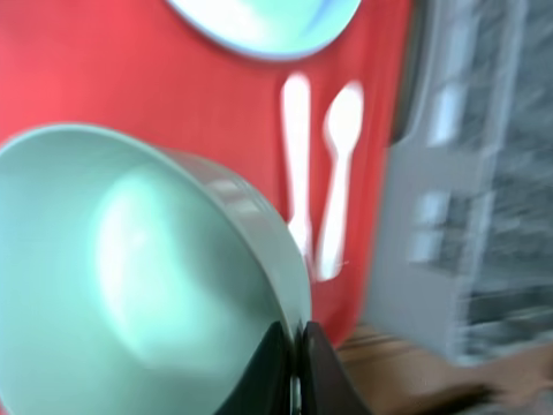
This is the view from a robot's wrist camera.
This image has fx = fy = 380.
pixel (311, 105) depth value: 28.8 cm
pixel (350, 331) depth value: 33.5 cm
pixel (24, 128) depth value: 20.3 cm
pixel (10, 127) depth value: 20.0 cm
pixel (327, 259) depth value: 31.2 cm
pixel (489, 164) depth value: 26.0 cm
